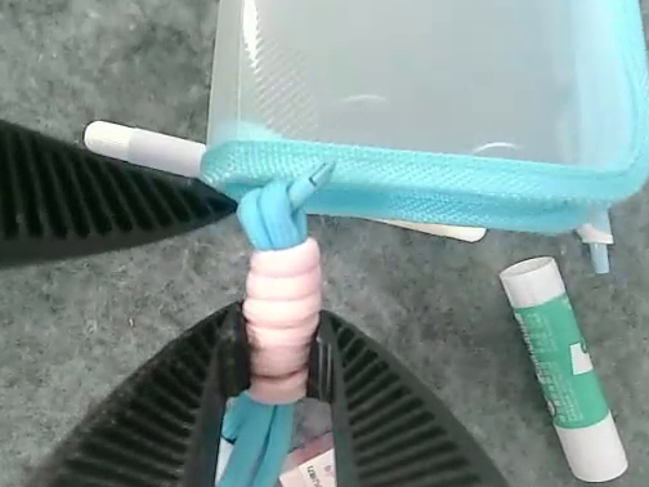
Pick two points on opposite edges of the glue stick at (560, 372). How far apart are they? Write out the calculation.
Physical size ≈ 1.9 cm
Endpoints: (538, 381), (591, 361)
Size in the image = sqrt((591 - 538)^2 + (381 - 361)^2) = 57 px
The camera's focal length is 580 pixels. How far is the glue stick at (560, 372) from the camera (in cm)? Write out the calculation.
Distance from the camera = focal length * physical size / size in the image = 580 * 1.9 / 57 = 19.3 cm
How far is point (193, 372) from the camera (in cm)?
10.9
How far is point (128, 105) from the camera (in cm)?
20.3
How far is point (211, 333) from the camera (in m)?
0.12
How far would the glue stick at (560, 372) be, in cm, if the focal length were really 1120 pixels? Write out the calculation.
Distance from the camera = focal length * physical size / size in the image = 1120 * 1.9 / 57 = 37.3 cm
